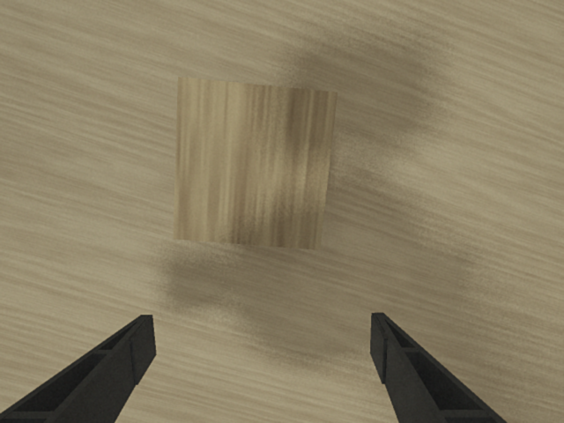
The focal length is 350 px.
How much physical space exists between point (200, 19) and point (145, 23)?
0.02 metres

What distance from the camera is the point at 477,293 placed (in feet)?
0.53

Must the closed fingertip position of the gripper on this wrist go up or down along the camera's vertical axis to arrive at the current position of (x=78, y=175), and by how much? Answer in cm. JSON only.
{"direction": "up", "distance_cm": 5.8}

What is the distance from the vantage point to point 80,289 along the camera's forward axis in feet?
0.51

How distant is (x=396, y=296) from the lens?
0.16m

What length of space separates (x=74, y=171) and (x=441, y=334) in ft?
0.58

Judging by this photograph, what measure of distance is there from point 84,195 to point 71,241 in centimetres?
2.1

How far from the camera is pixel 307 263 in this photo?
0.15 metres

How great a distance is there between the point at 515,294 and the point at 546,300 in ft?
0.05

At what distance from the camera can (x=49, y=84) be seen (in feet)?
0.45

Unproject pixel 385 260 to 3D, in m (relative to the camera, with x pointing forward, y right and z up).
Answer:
(0.156, 0.046, -0.022)

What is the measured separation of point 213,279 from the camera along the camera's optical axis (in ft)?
0.51

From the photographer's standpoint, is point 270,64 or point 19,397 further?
point 19,397

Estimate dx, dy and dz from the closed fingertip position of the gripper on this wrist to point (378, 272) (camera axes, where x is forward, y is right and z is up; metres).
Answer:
(0.032, 0.050, 0.016)

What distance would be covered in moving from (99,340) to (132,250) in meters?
0.05

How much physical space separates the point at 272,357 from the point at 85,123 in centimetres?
13.0

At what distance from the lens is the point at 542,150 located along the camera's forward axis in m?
0.15

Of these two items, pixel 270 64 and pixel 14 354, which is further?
pixel 14 354

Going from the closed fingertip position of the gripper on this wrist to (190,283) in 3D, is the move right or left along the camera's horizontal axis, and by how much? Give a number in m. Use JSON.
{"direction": "left", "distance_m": 0.033}

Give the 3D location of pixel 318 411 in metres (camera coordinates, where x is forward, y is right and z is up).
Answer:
(0.170, 0.018, -0.097)

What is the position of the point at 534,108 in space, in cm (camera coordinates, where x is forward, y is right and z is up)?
(14.6, 10.5, 4.3)

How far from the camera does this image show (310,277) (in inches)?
6.17

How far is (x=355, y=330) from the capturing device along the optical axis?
162 mm

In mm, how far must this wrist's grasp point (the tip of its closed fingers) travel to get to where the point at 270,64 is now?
103
